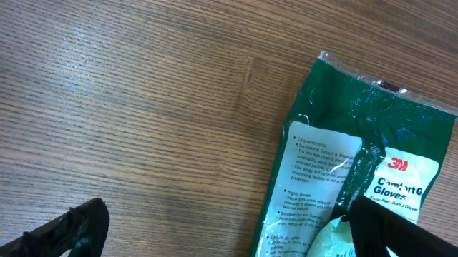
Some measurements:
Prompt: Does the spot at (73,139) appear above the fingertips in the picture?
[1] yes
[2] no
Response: 1

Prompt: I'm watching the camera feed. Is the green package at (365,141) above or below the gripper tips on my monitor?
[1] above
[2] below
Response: 1

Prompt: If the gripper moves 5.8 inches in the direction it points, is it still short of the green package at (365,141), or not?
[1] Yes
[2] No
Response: 2

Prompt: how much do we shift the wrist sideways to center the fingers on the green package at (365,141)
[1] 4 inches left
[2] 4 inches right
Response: 2

